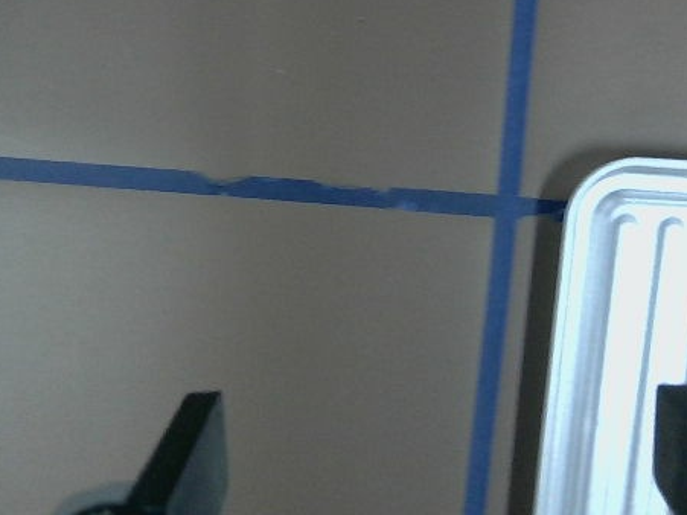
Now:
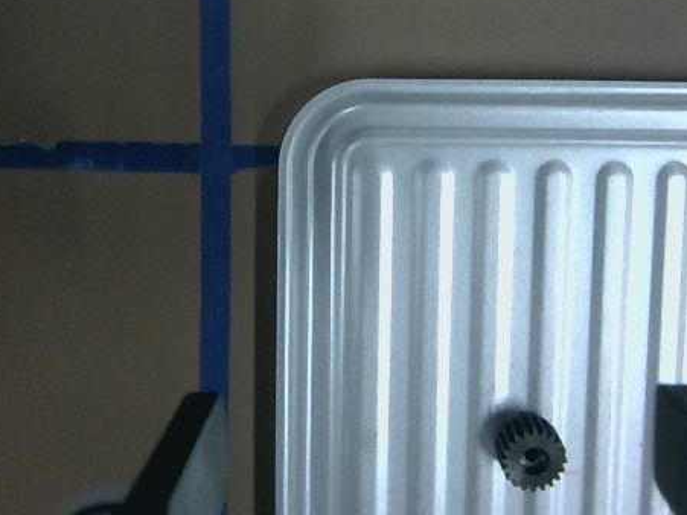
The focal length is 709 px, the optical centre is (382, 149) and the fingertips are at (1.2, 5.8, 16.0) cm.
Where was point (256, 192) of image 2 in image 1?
[535, 234]
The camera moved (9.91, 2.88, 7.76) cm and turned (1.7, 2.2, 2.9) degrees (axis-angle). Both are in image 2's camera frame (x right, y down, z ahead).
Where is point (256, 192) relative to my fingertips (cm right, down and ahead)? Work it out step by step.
In image 1: (535, 234)
Lens distortion: small
Corrected for the turn = (535, 234) rotated by (-1.7, -2.2, -2.9) degrees = (512, 248)
Parallax in x = 512 - 256 = 256 px
Pixels from centre = 512 - 382 = 130 px
Depth = (focal length × move right - pixels from centre × move ahead) / parallax = (709 × 9.91 - 130 × 7.76) / 256 = (7026.19 - 1008.8) / 256 = 6017.39 / 256 = 23.5 cm
Right of the camera = (x - centre x) × depth / focal length = (256 - 382) × 23.5 / 709 = -4.2 cm
Down from the camera = (y - centre y) × depth / focal length = (192 - 149) × 23.5 / 709 = 1.4 cm
Offset = (right, down, depth) - fingertips = (-4.2, 1.4, 23.5) - (1.2, 5.8, 16.0) = (-5.4, -4.4, 7.5) cm
Between the fingers? no
